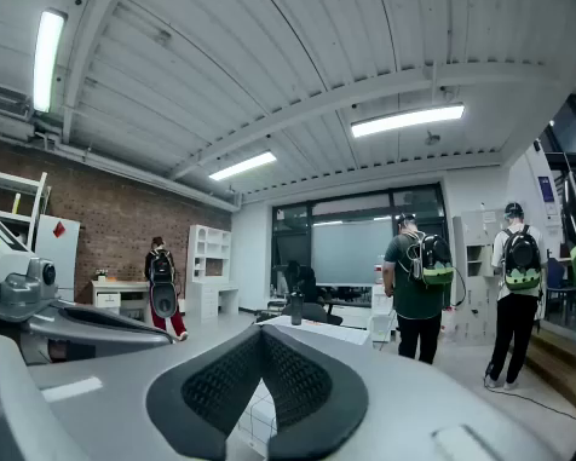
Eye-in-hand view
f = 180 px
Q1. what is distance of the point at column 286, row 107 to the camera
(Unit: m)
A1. 1.873 m

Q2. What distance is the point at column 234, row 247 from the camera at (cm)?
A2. 442.0 cm

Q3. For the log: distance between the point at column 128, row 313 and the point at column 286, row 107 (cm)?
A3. 372.3 cm

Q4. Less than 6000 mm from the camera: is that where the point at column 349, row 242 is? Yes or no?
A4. yes

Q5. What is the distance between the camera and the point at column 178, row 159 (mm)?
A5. 2674 mm

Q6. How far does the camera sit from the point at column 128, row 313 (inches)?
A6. 82.4 in

